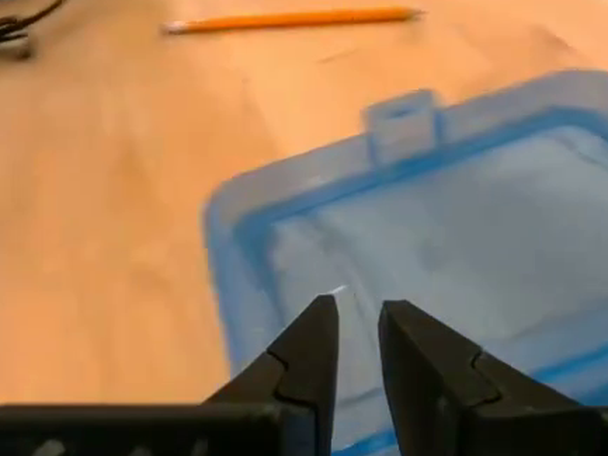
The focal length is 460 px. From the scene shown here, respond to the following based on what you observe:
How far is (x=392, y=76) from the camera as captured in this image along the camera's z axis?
277mm

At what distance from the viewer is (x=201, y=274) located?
212 millimetres

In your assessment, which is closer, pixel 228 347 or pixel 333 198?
pixel 228 347

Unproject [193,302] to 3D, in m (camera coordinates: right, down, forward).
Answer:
(-0.049, 0.033, 0.204)

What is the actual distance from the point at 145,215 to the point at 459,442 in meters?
0.208

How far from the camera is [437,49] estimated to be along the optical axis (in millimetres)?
287

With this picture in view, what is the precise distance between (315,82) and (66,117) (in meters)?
0.163

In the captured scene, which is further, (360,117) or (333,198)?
(360,117)

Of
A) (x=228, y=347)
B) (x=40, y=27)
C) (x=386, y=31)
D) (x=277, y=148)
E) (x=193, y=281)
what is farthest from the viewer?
(x=40, y=27)

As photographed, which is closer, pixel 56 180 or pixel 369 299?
pixel 369 299

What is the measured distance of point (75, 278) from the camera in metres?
0.221

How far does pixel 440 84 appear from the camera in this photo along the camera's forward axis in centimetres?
26.7

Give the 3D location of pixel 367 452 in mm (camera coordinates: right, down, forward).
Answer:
(22, 78, 156)

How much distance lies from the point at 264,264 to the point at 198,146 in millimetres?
94

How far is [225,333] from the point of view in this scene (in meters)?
0.193

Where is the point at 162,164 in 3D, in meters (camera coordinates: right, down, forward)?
(-0.080, -0.036, 0.259)

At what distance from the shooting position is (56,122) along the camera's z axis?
0.297 meters

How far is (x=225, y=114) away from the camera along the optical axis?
0.909ft

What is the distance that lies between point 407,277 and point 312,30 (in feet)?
0.671

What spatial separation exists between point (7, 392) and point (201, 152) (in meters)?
0.148

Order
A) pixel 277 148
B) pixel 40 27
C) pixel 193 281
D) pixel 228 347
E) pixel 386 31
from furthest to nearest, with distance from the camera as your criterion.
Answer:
pixel 40 27
pixel 386 31
pixel 277 148
pixel 193 281
pixel 228 347

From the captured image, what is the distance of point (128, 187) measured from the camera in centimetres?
25.3

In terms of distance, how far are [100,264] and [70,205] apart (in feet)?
0.159
